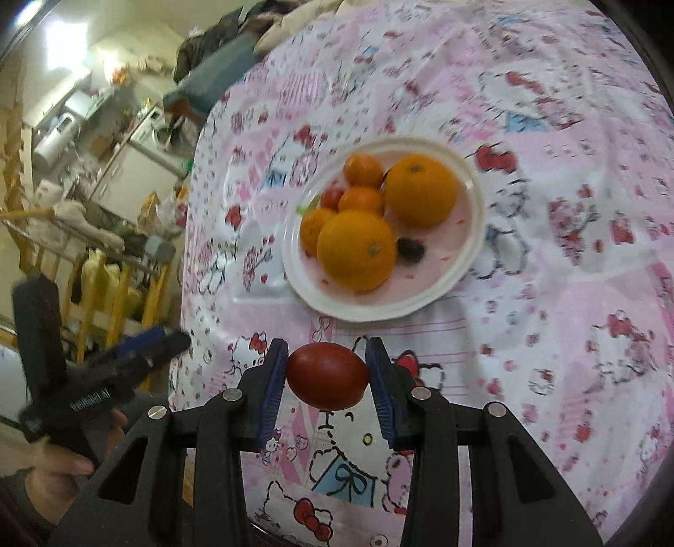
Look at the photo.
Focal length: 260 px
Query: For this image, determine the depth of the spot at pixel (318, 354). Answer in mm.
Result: 111 millimetres
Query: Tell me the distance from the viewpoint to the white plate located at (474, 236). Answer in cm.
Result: 16.8 centimetres
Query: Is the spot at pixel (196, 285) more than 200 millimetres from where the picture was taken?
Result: yes
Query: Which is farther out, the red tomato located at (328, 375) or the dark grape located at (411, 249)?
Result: the dark grape
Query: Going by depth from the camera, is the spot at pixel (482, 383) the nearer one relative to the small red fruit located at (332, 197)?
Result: yes
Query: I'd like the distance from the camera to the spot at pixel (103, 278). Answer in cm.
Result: 127.6 centimetres
